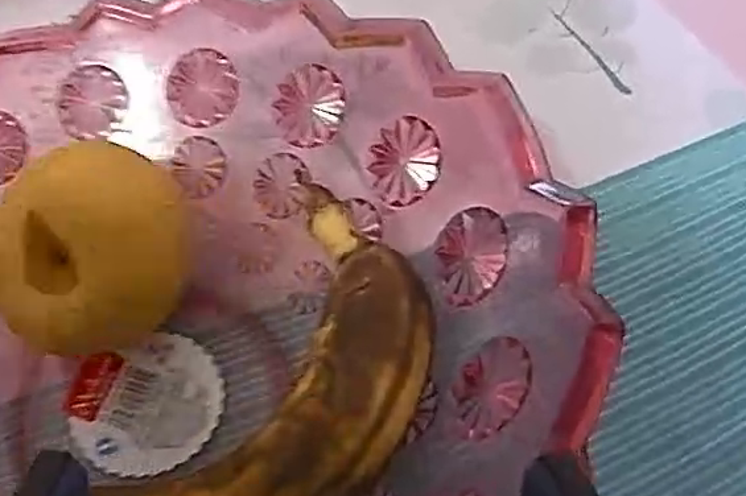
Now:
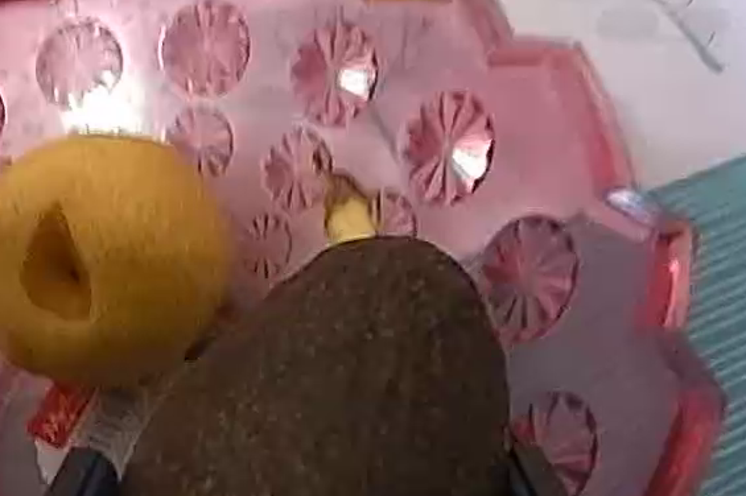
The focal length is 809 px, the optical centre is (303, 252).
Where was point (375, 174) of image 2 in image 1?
[345, 185]
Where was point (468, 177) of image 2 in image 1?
[421, 183]
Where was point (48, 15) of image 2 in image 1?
[63, 61]
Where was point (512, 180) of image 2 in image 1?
[457, 183]
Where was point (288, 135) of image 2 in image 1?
[272, 157]
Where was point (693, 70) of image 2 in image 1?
[606, 94]
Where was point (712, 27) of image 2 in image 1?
[622, 57]
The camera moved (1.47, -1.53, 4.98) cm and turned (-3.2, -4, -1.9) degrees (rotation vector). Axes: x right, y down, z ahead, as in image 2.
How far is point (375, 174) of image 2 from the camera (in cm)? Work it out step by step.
In image 1: (345, 185)
Lens distortion: small
Without the rotation = (345, 185) rotated by (3.2, 4, 1.9) degrees = (405, 141)
Disparity in y = 141 - 174 = -33 px
Pixels from centre = 141 - 252 = -111 px
Depth = (focal length × move down - pixels from centre × move ahead) / disparity = (809 × (-1.53) - (-111) × 4.98) / (-33) = (-1237.77 - (-552.78)) / (-33) = -684.99 / (-33) = 20.8 cm
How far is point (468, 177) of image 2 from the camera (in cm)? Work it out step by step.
In image 1: (421, 183)
Lens distortion: small
Without the rotation = (421, 183) rotated by (3.2, 4, 1.9) degrees = (483, 141)
Disparity in y = 141 - 177 = -36 px
Pixels from centre = 141 - 252 = -111 px
Depth = (focal length × move down - pixels from centre × move ahead) / disparity = (809 × (-1.53) - (-111) × 4.98) / (-36) = (-1237.77 - (-552.78)) / (-36) = -684.99 / (-36) = 19.0 cm
